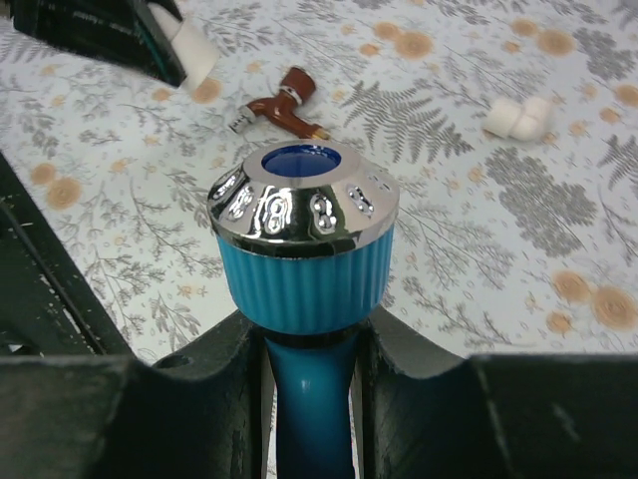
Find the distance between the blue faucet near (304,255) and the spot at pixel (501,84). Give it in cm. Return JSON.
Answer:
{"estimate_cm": 48.5}
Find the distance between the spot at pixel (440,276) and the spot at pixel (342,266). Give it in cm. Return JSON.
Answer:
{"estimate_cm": 32.9}
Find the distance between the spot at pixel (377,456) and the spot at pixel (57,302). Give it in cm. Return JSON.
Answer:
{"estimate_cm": 41.1}
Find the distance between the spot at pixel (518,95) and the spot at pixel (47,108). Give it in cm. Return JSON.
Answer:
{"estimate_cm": 57.1}
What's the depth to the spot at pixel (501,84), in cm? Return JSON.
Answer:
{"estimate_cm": 45.6}
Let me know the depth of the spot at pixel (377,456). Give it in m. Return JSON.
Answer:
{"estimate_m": 0.079}
